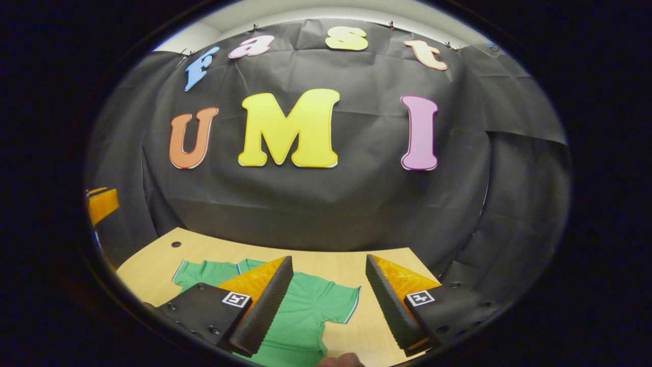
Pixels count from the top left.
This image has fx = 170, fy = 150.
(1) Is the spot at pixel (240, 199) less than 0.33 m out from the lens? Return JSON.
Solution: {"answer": false}
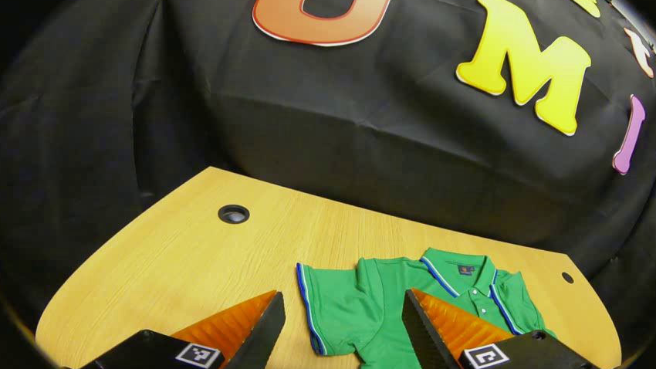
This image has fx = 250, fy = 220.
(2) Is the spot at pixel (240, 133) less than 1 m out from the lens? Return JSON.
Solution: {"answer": true}
